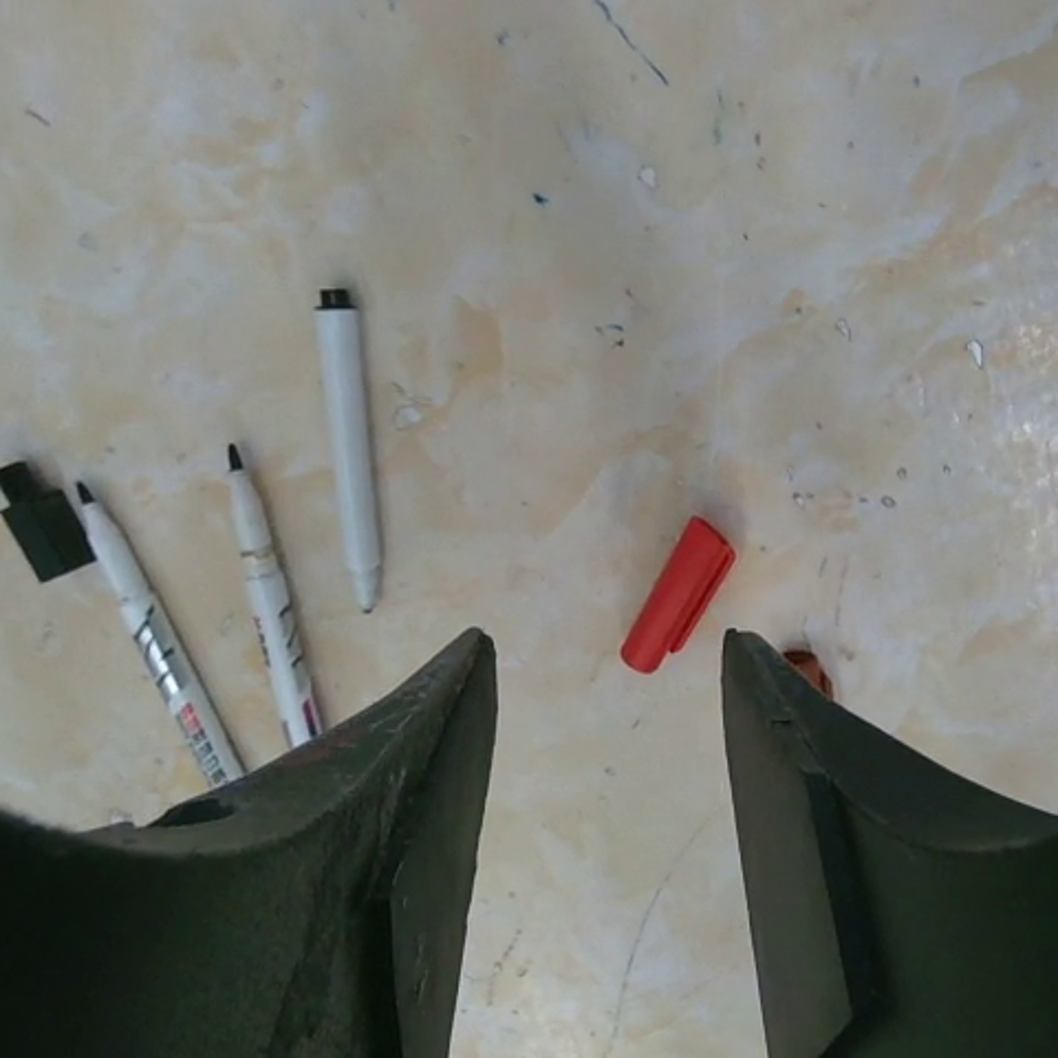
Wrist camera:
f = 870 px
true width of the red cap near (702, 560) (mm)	14
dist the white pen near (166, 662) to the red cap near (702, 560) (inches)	6.2
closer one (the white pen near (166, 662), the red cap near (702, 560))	red cap
